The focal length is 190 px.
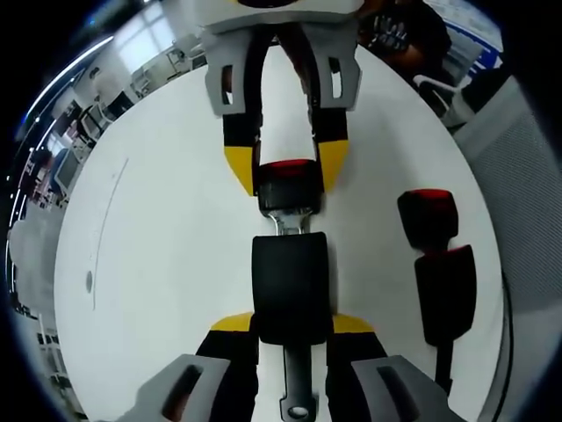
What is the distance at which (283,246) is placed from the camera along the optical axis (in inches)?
4.63

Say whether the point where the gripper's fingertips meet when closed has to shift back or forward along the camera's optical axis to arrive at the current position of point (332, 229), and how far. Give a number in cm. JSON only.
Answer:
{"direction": "forward", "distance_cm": 3.4}

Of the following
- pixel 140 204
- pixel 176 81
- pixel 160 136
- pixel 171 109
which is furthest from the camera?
pixel 176 81

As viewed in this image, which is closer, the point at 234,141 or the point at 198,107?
the point at 234,141

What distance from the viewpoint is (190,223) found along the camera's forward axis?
0.169 m

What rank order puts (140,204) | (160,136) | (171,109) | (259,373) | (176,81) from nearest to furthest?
(259,373), (140,204), (160,136), (171,109), (176,81)

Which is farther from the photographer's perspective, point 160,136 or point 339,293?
point 160,136

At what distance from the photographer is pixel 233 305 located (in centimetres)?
13.7

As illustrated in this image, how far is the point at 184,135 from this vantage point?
227mm

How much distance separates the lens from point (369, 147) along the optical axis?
17.5 centimetres

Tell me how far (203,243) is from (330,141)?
0.138m

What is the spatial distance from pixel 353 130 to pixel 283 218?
0.443 feet

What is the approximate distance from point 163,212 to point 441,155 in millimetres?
343

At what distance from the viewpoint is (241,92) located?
92 millimetres

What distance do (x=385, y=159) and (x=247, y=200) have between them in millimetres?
146

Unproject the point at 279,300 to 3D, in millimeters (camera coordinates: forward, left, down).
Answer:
(107, 5, 47)

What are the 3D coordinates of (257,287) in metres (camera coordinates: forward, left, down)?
(0.112, 0.020, 0.041)

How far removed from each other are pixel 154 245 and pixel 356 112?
292 millimetres

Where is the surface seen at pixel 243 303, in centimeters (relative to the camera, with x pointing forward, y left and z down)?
(13.7, 3.6, 6.5)

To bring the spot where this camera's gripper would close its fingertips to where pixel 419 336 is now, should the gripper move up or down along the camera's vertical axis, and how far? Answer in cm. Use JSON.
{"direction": "down", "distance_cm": 3.7}

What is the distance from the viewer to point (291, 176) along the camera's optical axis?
0.457 feet

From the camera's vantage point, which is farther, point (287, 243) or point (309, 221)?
point (309, 221)

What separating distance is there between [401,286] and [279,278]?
0.100m

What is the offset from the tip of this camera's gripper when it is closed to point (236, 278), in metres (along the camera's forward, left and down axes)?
(0.029, 0.046, -0.013)

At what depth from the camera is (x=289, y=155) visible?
0.598 ft

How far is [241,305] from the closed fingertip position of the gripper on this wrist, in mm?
47

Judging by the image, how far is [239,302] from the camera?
0.138 m
